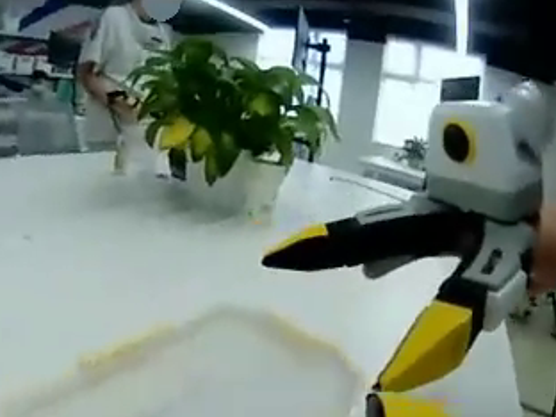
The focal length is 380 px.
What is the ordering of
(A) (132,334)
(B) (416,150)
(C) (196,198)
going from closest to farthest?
(A) (132,334), (C) (196,198), (B) (416,150)

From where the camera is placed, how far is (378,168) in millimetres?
3863

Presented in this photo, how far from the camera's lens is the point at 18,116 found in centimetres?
227.8

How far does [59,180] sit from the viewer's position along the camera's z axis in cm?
69.9

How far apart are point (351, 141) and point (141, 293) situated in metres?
5.725

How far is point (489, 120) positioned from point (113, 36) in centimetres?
155.4

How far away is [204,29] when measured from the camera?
617.5 cm

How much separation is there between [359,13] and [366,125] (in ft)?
5.789

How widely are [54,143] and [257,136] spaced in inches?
99.14

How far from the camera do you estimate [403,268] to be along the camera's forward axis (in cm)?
61.2

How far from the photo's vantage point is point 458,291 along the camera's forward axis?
159 millimetres

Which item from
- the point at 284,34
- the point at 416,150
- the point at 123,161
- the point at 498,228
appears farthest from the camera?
the point at 284,34

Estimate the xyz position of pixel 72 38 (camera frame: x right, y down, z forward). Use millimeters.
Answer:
(-2167, -1949, 3416)

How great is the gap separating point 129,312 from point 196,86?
1.384ft

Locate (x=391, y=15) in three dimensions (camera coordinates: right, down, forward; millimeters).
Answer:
(1882, -2869, 5028)

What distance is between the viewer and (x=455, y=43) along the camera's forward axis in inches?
204.50

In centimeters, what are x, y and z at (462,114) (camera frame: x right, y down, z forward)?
(11.8, -5.7, 21.1)

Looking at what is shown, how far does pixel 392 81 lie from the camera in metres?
5.611

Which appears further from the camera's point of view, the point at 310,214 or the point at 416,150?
the point at 416,150

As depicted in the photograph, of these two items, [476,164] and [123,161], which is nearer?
[476,164]

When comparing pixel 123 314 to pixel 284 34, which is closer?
pixel 123 314

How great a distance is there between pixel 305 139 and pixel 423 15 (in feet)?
17.358

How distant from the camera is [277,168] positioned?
0.674 m
